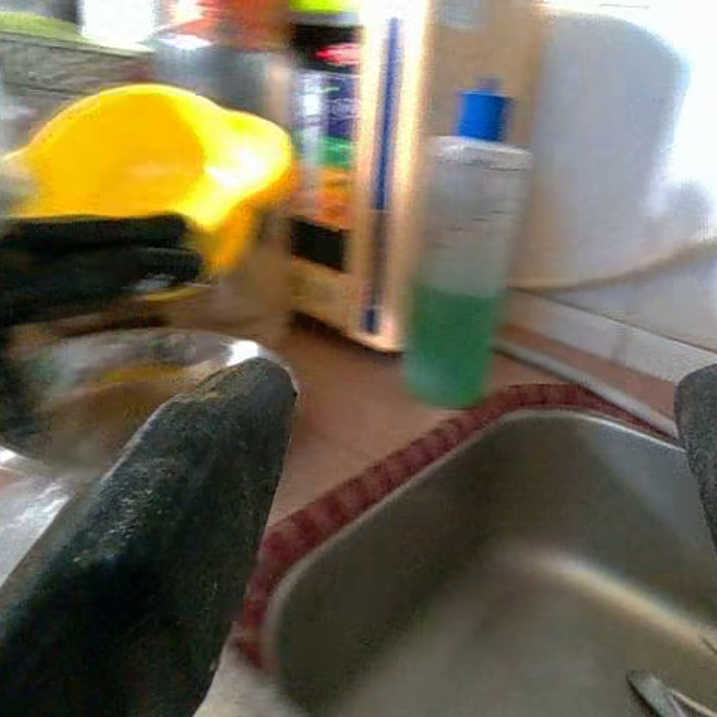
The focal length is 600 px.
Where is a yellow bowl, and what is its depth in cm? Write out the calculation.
Position in the image: (133, 150)
Edge pixels: (35, 133), (271, 205)
Size in the image = √((271 − 35)² + (205 − 133)²) = 247 px
Actual size ≈ 12.1 cm
Distance from the camera = focal length × actual size / size in the image = 600 × 12.1 / 247 = 29.4 cm
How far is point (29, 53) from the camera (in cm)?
36.8
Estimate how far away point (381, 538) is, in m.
0.33
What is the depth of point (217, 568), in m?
0.07
